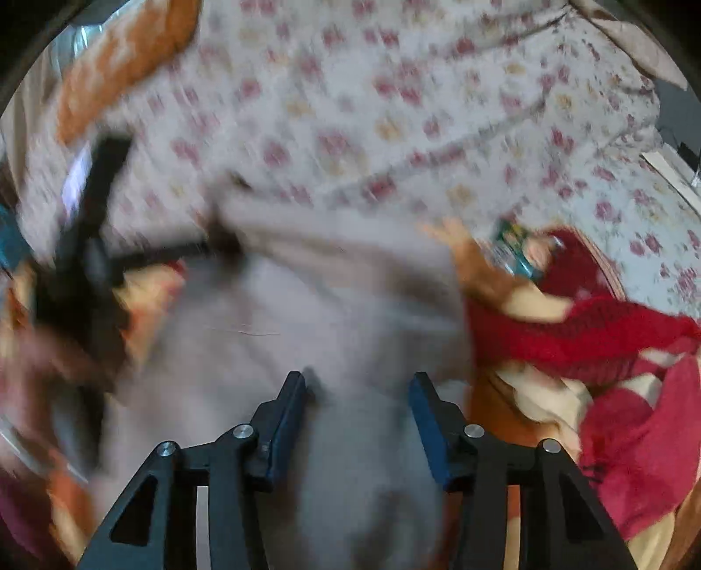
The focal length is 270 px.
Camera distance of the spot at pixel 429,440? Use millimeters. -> It's about 82 mm away.
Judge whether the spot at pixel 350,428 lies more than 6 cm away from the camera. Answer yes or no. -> yes
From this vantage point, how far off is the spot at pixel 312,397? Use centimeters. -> I'd estimate 11.7 cm.
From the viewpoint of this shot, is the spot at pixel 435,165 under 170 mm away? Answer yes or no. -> no
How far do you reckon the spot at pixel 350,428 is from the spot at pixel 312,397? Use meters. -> Best guess: 0.022 m.
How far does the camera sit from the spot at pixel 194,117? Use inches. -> It's roughly 9.0 in from the lens.
